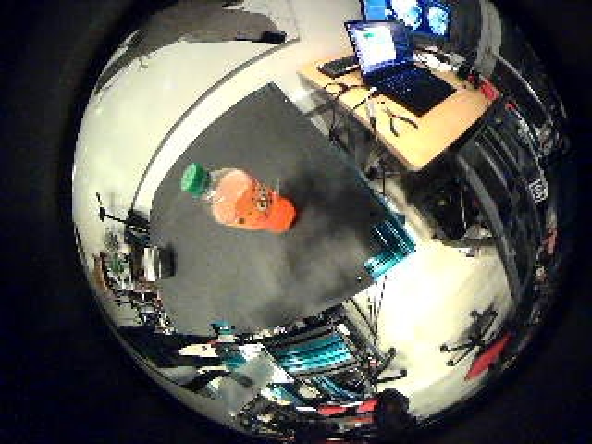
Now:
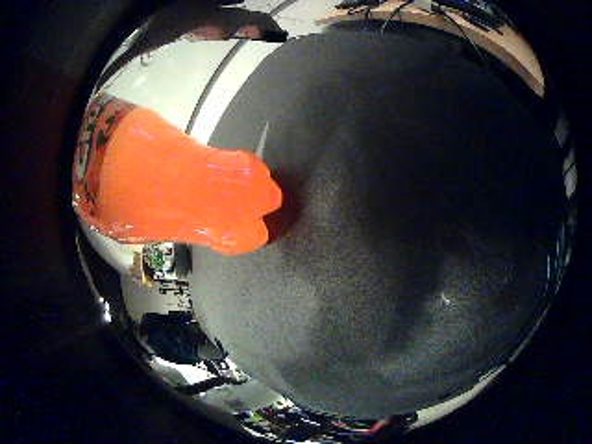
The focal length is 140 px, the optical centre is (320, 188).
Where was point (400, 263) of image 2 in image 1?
[328, 228]
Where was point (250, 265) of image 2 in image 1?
[275, 241]
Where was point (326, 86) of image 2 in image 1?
[308, 171]
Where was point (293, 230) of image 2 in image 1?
[298, 223]
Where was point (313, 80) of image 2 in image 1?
[302, 164]
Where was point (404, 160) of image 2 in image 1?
[329, 205]
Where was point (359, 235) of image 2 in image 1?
[319, 222]
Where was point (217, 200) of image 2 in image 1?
[286, 214]
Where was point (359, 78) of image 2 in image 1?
[321, 174]
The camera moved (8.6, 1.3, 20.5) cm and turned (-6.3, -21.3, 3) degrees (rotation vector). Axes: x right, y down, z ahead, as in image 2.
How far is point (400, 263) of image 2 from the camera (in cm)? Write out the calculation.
In image 1: (328, 228)
Lens distortion: too large to triangulate
Depth by eye ≈ 5.0 cm
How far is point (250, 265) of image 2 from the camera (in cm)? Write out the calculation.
In image 1: (275, 241)
Lens distortion: too large to triangulate
Depth by eye ≈ 11.2 cm
